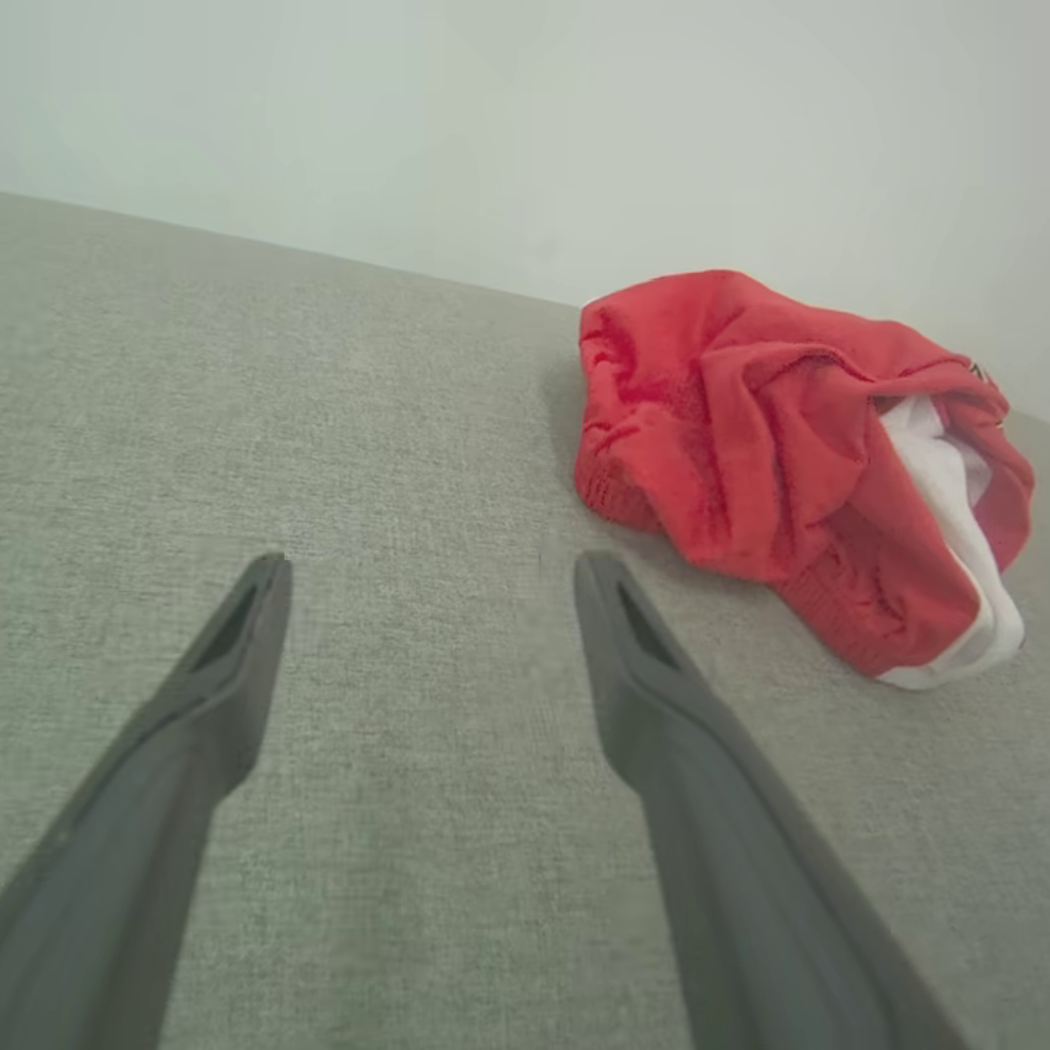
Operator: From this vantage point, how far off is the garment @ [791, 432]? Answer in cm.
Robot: That's 22.9 centimeters.
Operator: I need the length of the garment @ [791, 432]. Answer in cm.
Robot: Roughly 17.5 centimeters.
